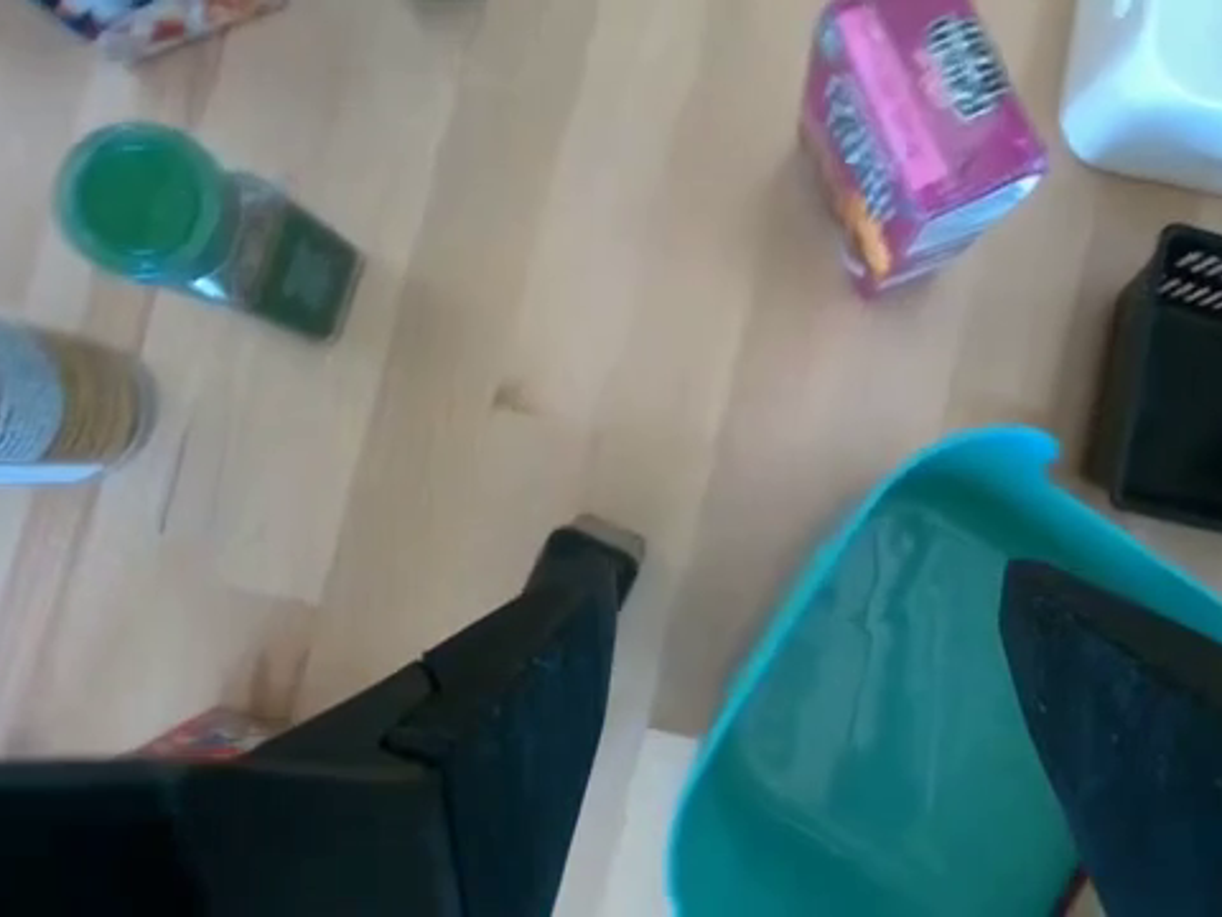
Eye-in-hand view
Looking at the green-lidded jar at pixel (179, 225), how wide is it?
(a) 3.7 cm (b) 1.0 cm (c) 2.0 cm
a
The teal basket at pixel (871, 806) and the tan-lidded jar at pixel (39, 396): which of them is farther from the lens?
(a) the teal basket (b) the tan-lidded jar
a
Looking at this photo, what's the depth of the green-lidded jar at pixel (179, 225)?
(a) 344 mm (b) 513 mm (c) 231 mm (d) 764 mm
c
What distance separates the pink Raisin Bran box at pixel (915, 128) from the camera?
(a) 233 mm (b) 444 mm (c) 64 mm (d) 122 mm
a
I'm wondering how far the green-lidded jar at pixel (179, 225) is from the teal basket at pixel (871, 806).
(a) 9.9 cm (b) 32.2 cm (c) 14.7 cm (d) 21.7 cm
b
